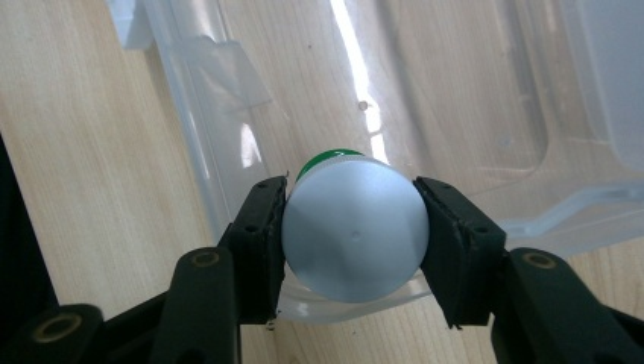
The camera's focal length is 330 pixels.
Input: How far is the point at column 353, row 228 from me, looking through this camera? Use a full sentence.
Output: The camera sees the point at column 353, row 228 at a depth of 8.6 centimetres.
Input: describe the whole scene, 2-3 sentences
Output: Wrist-style view looking down at black gripper fingers closed on either side of a round object with a smooth pale grey top. Below it is a transparent plastic container with shiny reflections, sitting on a light wood-grain surface. There's a dark area at the left edge of the frame.
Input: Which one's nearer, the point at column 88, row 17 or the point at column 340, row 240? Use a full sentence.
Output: Of the point at column 88, row 17 and the point at column 340, row 240, the shallower in depth is the point at column 340, row 240.
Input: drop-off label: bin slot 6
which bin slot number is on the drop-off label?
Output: Slot 6
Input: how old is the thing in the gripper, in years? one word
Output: Unknown
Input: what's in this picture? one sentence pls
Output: A black two-fingered gripper is holding a round, pale grey-topped object with a bit of green showing behind it, over a clear plastic bin on a wood-grain surface.
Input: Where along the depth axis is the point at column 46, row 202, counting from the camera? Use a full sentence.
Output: From the lens, the point at column 46, row 202 is about 20.6 centimetres away.
